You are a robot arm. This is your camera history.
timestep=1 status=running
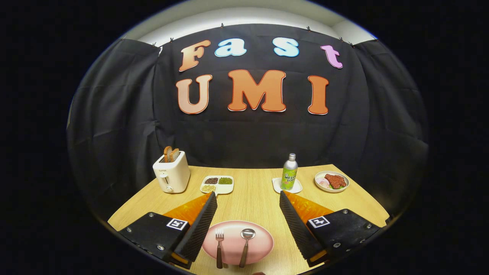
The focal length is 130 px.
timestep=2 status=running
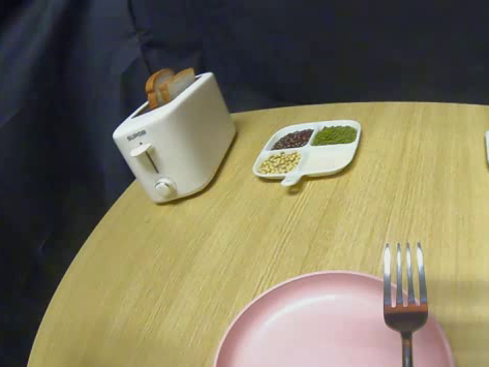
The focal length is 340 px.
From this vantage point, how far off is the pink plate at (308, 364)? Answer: 23.9 cm
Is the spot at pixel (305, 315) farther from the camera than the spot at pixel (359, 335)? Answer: Yes
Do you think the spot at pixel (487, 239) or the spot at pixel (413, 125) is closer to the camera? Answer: The spot at pixel (487, 239)
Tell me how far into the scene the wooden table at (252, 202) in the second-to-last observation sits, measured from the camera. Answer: 43.8 cm
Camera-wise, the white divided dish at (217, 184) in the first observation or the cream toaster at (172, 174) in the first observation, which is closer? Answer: The cream toaster
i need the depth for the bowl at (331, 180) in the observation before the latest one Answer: 49.4 cm
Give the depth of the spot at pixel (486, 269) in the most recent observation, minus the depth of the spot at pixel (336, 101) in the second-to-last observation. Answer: -41.0 cm
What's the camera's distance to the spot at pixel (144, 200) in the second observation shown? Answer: 60.2 cm
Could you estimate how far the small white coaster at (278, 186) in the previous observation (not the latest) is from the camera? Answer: 54.1 cm
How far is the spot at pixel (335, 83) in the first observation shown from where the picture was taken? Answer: 60.8 cm
